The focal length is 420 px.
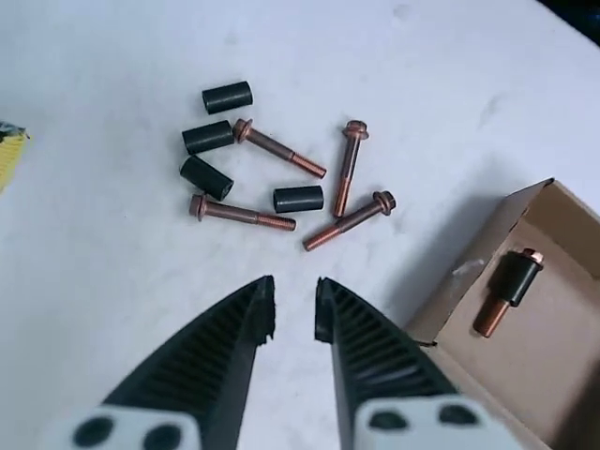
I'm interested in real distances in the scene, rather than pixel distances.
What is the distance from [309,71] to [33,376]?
288 mm

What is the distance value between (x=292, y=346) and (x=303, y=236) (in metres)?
0.077

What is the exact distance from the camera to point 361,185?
0.325 meters

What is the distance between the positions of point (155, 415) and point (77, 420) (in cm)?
1.3

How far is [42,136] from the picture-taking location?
303mm

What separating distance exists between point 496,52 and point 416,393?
14.24 inches

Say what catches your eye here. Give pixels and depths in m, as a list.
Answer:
- nearby bolt (349, 217): 0.309 m
- sleeve (298, 199): 0.300 m
- cardboard box (572, 366): 0.316 m

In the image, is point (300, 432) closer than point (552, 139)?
Yes

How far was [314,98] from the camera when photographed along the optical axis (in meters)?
0.335

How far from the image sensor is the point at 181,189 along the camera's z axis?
30.7 centimetres

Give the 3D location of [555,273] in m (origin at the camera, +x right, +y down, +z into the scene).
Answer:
(0.200, 0.042, 0.329)

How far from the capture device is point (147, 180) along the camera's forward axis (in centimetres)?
30.5

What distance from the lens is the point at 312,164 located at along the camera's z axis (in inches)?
12.33

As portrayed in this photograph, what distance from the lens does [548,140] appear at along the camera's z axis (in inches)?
13.90

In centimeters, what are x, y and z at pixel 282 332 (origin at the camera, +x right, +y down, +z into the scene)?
(-0.9, 7.9, 29.5)

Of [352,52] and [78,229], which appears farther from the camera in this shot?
[352,52]

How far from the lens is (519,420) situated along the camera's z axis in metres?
0.303

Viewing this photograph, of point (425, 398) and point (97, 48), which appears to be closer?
point (425, 398)
